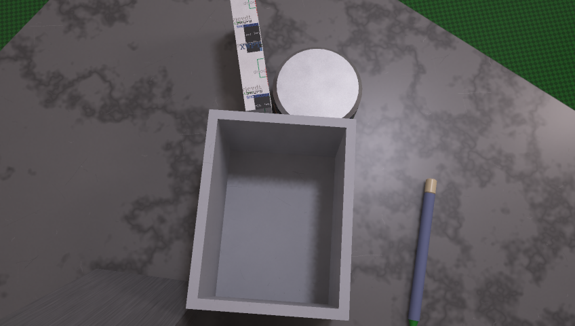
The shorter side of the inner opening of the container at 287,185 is 101 millimeters.
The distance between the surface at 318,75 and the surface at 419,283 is 211 millimeters.
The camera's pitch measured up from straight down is 14 deg.
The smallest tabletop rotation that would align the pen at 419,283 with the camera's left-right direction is 79 deg.
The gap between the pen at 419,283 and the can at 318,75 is 91 millimeters.
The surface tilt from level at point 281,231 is 0 deg.
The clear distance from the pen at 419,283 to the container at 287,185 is 64 millimeters.
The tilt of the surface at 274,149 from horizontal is 90 deg.
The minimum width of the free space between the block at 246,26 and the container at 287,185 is 5 millimeters.
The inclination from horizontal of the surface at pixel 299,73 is 0 deg.
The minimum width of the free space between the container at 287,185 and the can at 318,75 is 10 millimeters.
